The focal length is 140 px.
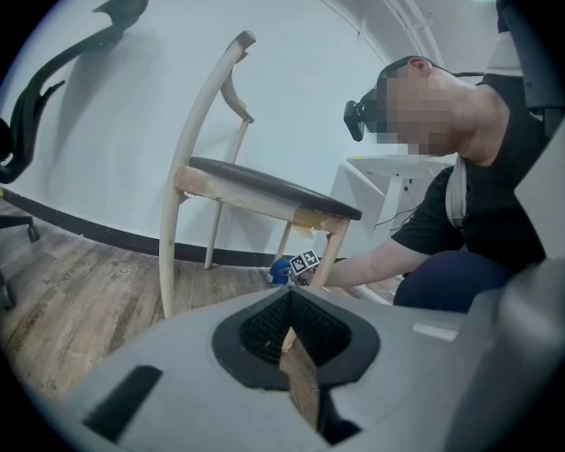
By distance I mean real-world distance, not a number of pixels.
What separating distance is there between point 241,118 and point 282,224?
1.740ft

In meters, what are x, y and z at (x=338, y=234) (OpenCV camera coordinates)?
(0.106, 0.017, 0.249)

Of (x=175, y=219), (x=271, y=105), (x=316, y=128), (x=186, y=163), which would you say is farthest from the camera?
(x=316, y=128)

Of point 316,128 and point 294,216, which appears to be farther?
point 316,128

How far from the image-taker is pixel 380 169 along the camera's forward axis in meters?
0.648

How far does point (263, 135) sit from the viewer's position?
0.555 metres

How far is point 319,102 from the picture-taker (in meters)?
0.598

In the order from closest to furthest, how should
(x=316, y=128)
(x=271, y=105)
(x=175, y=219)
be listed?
(x=175, y=219) → (x=271, y=105) → (x=316, y=128)

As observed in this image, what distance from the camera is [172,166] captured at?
6.67 inches

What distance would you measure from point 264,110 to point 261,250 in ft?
2.275

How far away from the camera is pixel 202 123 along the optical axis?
0.172 meters

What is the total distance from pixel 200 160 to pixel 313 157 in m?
0.655

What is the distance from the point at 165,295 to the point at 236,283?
36.6cm

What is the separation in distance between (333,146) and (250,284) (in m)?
0.874

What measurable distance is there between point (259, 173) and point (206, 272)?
21.62 inches

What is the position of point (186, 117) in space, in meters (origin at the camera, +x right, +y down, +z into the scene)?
(-0.387, -0.430, 0.397)

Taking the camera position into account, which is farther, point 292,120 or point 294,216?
point 292,120

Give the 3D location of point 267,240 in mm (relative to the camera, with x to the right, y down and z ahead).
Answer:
(-80, 76, 729)

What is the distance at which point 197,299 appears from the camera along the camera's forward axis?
0.400 m

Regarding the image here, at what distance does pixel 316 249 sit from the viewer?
2.999ft

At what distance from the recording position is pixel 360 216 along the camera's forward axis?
0.770ft

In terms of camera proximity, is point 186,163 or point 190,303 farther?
point 190,303

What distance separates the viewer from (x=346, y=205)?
0.219 meters
